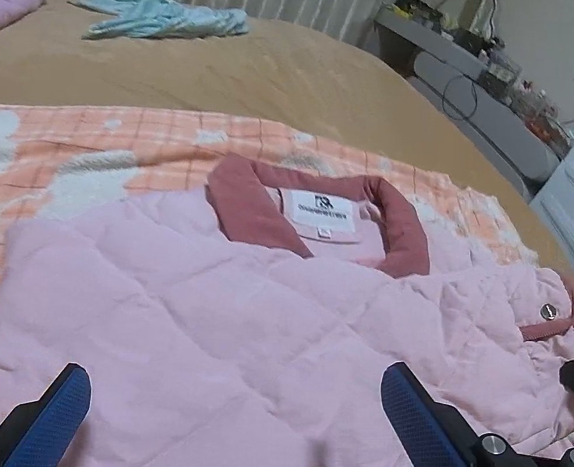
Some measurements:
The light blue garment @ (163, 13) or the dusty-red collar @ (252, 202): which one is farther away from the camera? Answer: The light blue garment.
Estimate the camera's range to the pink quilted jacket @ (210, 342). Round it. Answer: 0.17 m.
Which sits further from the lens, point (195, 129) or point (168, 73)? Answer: Point (168, 73).
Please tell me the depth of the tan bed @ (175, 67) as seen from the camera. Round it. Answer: 0.60 m.
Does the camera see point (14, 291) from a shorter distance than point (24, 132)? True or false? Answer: True.
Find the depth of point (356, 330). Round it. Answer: 0.21 m.
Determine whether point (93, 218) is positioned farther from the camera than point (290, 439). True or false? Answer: True.
